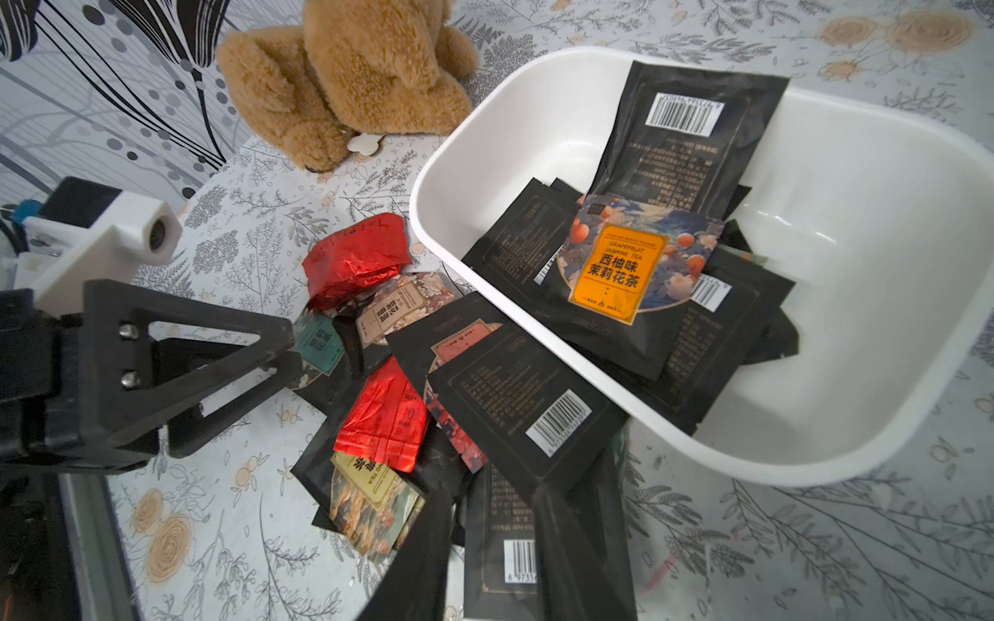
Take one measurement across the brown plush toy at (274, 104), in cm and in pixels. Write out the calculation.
Actual size ≈ 7.7 cm
Edge pixels: (244, 119), (316, 84)
Size in the image = √((316 - 244)² + (119 - 84)²) = 80 px
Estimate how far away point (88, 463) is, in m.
0.159
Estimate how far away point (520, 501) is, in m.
0.171
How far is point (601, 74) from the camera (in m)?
0.225
